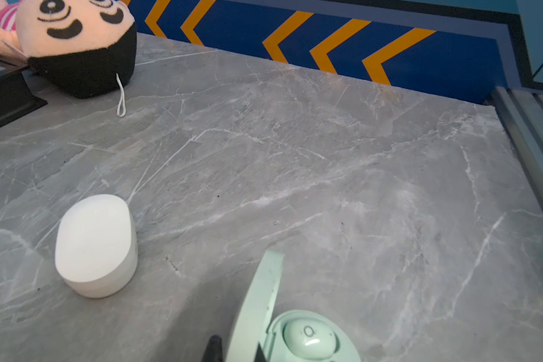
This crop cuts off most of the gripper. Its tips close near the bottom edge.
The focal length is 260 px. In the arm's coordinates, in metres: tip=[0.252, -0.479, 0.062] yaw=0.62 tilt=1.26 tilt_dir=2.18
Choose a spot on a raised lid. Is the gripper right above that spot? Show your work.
Raised lid: pixel (257, 303)
Spot straight below the gripper: (231, 351)
Offset right in the image ≈ 0.008 m
Offset up in the image ≈ 0.006 m
Image right, in the arm's axes = (cos(yaw), sin(yaw)) = (cos(0.62), sin(0.62)) = (0.814, 0.581)
Image up, in the arm's axes = (-sin(yaw), cos(yaw)) = (-0.581, 0.814)
Move = offset right · image right + offset up · image up = 0.008 · (0.814, 0.581) + 0.006 · (-0.581, 0.814) = (0.003, 0.010) m
New position = tip + move = (0.252, -0.479) + (0.003, 0.010) = (0.255, -0.469) m
Distance to move = √(0.003² + 0.010²) = 0.010 m
Lined up (within 0.02 m)? 0.010 < 0.02, so yes
